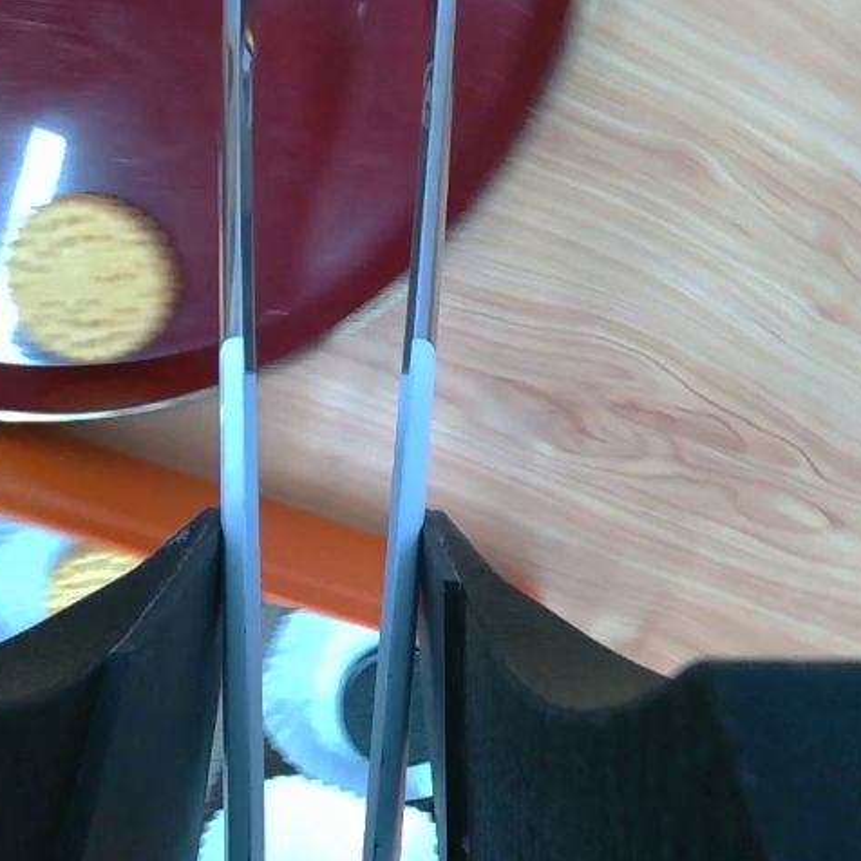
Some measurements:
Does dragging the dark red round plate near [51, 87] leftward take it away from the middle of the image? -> Yes.
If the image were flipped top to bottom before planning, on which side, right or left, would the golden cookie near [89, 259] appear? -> Left.
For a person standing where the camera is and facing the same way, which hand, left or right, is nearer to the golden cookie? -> Left.
